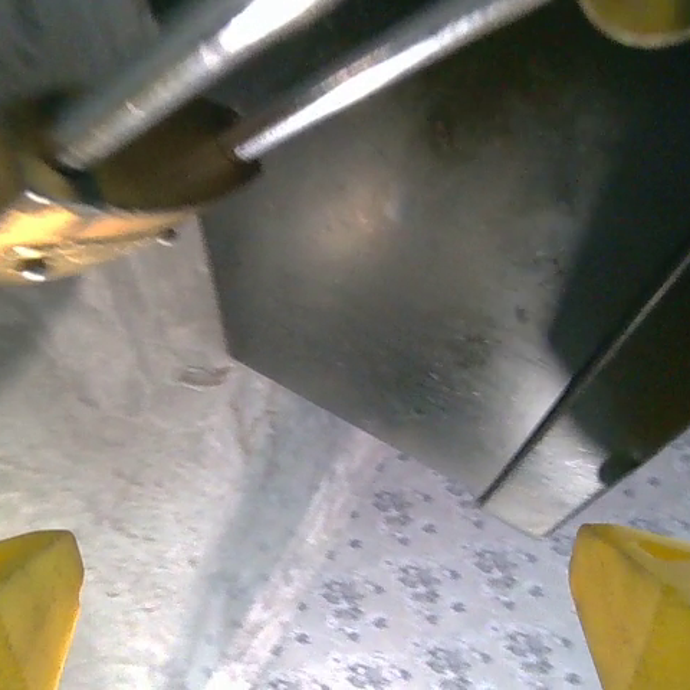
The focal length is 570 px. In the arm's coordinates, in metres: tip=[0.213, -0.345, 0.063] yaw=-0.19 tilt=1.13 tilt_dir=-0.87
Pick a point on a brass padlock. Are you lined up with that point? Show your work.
Brass padlock: pixel (32, 223)
Spot straight below the gripper: (97, 414)
Error right in the picture ≈ 0.002 m
Error up in the picture ≈ 0.063 m
Picture right, in the arm's axes = (cos(yaw), sin(yaw)) = (cos(-0.19), sin(-0.19)) = (0.982, -0.189)
Picture up, in the arm's axes = (-sin(yaw), cos(yaw)) = (0.189, 0.982)
Move = error right × picture right + error up × picture up = 0.002 × (0.982, -0.189) + 0.063 × (0.189, 0.982) = (0.014, 0.061) m
Goal = tip + move = (0.213, -0.345) + (0.014, 0.061) = (0.227, -0.284) m
Distance to move = √(0.014² + 0.061²) = 0.063 m
Lined up (within 0.02 m)? 0.063 ≥ 0.02, so no
